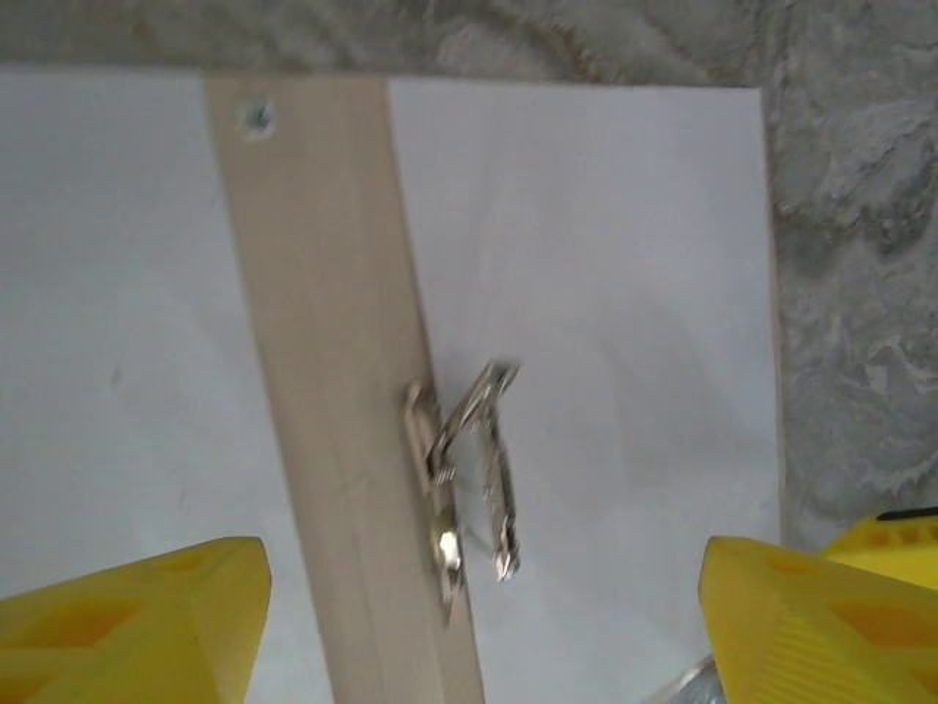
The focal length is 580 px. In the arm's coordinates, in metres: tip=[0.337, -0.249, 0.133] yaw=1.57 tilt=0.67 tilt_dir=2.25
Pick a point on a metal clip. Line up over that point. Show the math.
Metal clip: at (431, 436)
Spot straight below the gripper: (302, 446)
Error right in the picture ≈ 0.047 m
Error up in the picture ≈ -0.001 m
Picture right, in the arm's axes = (cos(yaw), sin(yaw)) = (cos(1.57), sin(1.57)) = (0.001, 1.000)
Picture up, in the arm's axes = (-sin(yaw), cos(yaw)) = (-1.000, 0.001)
Move = error right · picture right + error up · picture up = 0.047 · (0.001, 1.000) + (-0.001) · (-1.000, 0.001) = (0.001, 0.047) m
Target = tip + move = (0.337, -0.249) + (0.001, 0.047) = (0.338, -0.202) m
Distance to move = √(0.001² + 0.047²) = 0.047 m
Lined up before the move (within 0.02 m)? 0.047 ≥ 0.02, so no
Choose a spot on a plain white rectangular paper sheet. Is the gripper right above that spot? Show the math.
Plain white rectangular paper sheet: at (588, 223)
Spot straight below the gripper: (302, 446)
Error right in the picture ≈ 0.121 m
Error up in the picture ≈ 0.083 m
Picture right, in the arm's axes = (cos(yaw), sin(yaw)) = (cos(1.57), sin(1.57)) = (0.001, 1.000)
Picture up, in the arm's axes = (-sin(yaw), cos(yaw)) = (-1.000, 0.001)
Move = error right · picture right + error up · picture up = 0.121 · (0.001, 1.000) + 0.083 · (-1.000, 0.001) = (-0.083, 0.121) m
Target = tip + move = (0.337, -0.249) + (-0.083, 0.121) = (0.254, -0.128) m
Distance to move = √((-0.083)² + 0.121²) = 0.147 m
Lined up (within 0.02 m)? 0.147 ≥ 0.02, so no
